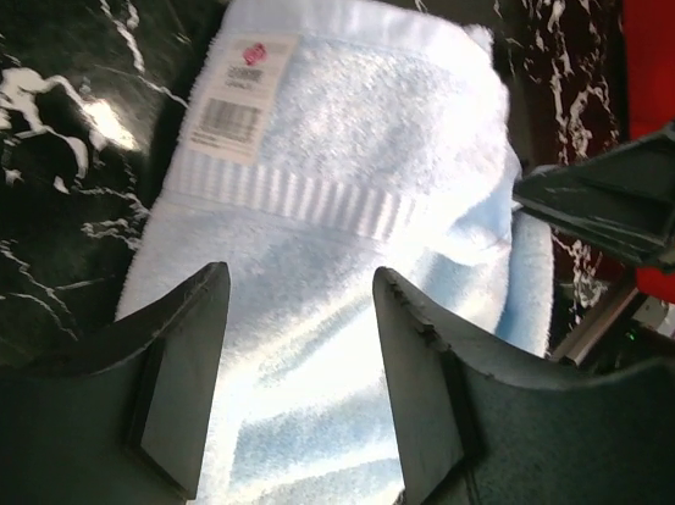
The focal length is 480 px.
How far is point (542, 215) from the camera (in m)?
0.288
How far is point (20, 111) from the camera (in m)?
0.166
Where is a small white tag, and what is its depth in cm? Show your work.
Position in the image: (236, 103)
Endpoints: (217, 156), (261, 35)
Span in the image = sqrt((261 - 217)^2 + (156 - 35)^2) = 129 px
Real span: about 4.3 cm
Distance = focal length * real span / span in the image = 480 * 4.3 / 129 = 16.0 cm
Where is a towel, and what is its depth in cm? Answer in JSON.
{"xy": [344, 150], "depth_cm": 15.3}
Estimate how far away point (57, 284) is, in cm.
18.7
